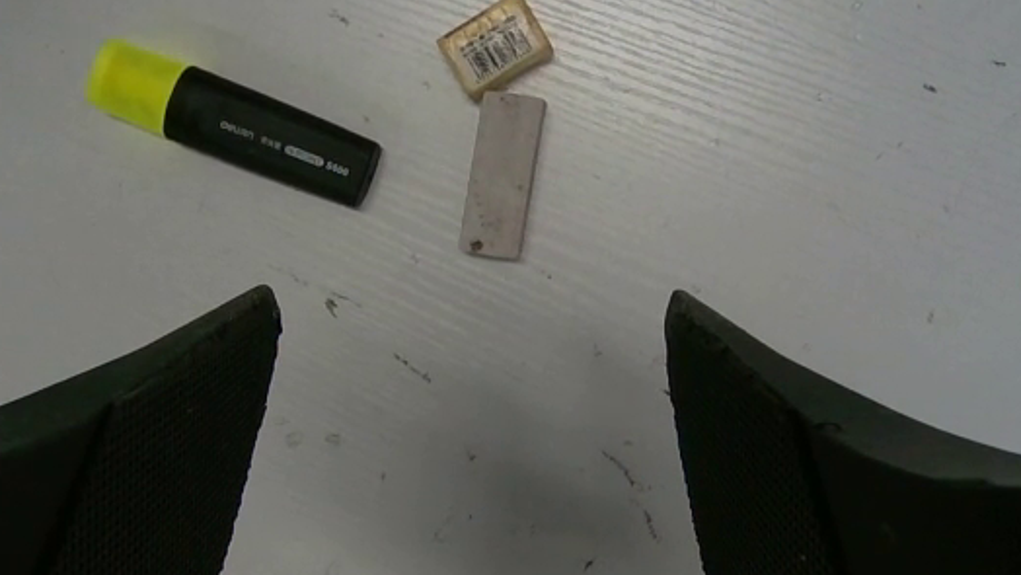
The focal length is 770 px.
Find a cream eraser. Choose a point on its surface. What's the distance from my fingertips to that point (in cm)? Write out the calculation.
Where the fingertips would meet: pixel (468, 307), depth ~ 14.9 cm
Cream eraser: pixel (503, 43), depth ~ 24.9 cm
Forward = object depth - fingertip depth = 24.9 - 14.9 = 10.0 cm
Right of the fingertips ~ 0.7 cm
Down from the fingertips ~ -7.5 cm
Total distance = sqrt(forward**2 + right**2 + down**2) = sqrt(10.0**2 + 0.7**2 + (-7.5)**2) = 12.5 cm
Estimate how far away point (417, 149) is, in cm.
26.7
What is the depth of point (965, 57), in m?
0.242
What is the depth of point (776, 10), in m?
0.249
